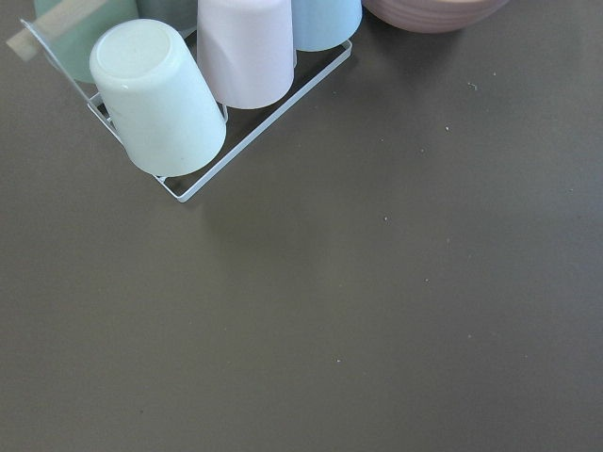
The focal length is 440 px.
Tell me the distance between the spot at pixel (171, 49) and the spot at pixel (212, 411). (in cm) Leave out the unit.
Answer:
27.6
What's the distance from my viewpoint to the spot at pixel (212, 411)? (in cm) Leave out the unit.
Answer:
36.2
Depth estimate for the spot at pixel (316, 48), please. (in cm) Leave out the unit.
Answer:
34.0
Which of the spot at pixel (167, 152) and the spot at pixel (408, 14) is the camera farther from?
Answer:
spot at pixel (408, 14)
Taking depth into account, what's the distance between the spot at pixel (117, 61) and the spot at pixel (14, 245)? (in cm) Leave out the unit.
Answer:
23.0
closest to cam between the spot at pixel (14, 245) and the spot at pixel (171, 49)?
Answer:
spot at pixel (171, 49)
What's the depth of the spot at pixel (117, 61) in this frame? (in cm) Leave out the unit.
Answer:
25.0
